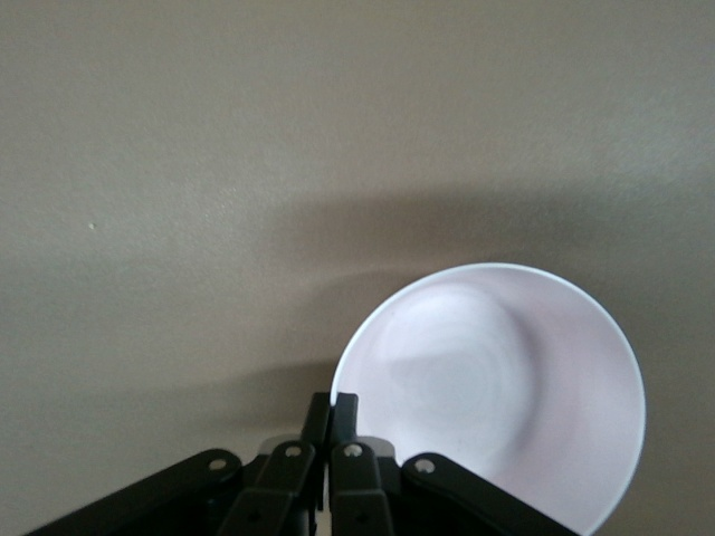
> Depth to the pink bowl at (503, 391), please. Tell me briefly.
Close to 8 inches.
> Is the spot at (102, 314) in excess of 5 inches from the lens? Reply YES or NO.
YES
> Please tell me the depth of the spot at (504, 99) as seen from the camera. Tell me briefly.
7 inches, roughly.
> How far is the spot at (366, 467) from me, looking through this camera? Tell me briefly.
4 inches.
> The spot at (504, 99) to the pink bowl at (503, 391), how far? Tell me briefly.
Approximately 5 inches.
> Guess how far the spot at (650, 458) is from the lens. Tell me briefly.
Depth: 8 inches.
